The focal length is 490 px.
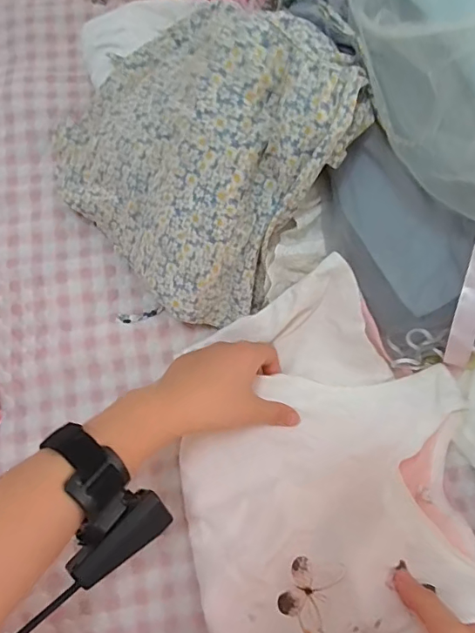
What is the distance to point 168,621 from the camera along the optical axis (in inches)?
15.72

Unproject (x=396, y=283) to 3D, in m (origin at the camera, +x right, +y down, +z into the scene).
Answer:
(0.138, -0.028, 0.427)

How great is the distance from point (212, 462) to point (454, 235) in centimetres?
28.3

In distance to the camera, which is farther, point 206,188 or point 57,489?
point 206,188

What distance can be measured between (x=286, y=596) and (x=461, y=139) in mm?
367

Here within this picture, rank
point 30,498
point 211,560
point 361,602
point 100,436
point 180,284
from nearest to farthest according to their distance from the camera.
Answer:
1. point 30,498
2. point 100,436
3. point 361,602
4. point 211,560
5. point 180,284

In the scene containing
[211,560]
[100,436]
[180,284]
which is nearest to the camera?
[100,436]

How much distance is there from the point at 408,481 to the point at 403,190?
0.25m

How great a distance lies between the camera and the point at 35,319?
484mm

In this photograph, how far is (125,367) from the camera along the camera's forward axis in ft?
1.54

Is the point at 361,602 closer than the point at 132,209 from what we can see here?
Yes

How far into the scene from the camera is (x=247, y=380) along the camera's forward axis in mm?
386

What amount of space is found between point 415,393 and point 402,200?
172 mm

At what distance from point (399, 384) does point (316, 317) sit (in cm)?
9.8

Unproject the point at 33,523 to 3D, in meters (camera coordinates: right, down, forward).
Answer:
(-0.109, 0.111, 0.256)

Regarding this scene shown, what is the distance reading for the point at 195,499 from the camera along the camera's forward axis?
41.2cm

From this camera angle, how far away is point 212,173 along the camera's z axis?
40.4cm

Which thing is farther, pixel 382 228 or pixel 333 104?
pixel 382 228

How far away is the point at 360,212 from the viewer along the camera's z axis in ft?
1.44

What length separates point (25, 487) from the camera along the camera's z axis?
26.6 cm

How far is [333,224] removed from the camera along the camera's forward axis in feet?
1.44

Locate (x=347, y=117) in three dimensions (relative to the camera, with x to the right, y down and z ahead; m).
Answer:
(0.079, -0.143, 0.363)
